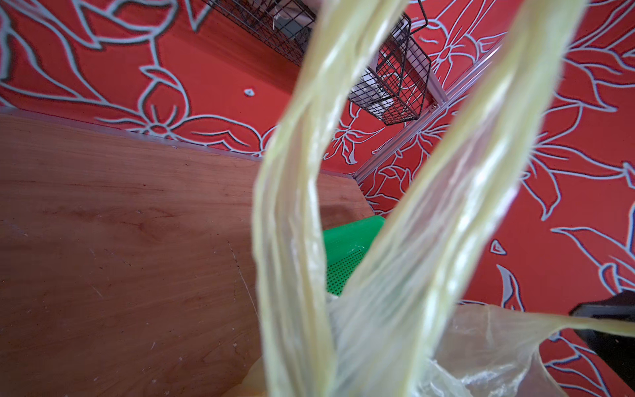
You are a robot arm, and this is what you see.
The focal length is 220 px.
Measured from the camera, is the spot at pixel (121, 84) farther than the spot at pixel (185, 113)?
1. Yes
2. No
2. No
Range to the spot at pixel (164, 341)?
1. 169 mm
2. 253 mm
2. 253 mm
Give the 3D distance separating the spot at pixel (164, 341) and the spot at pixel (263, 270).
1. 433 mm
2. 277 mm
2. 277 mm
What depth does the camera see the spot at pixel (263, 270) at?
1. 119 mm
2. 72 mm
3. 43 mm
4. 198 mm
2. 72 mm
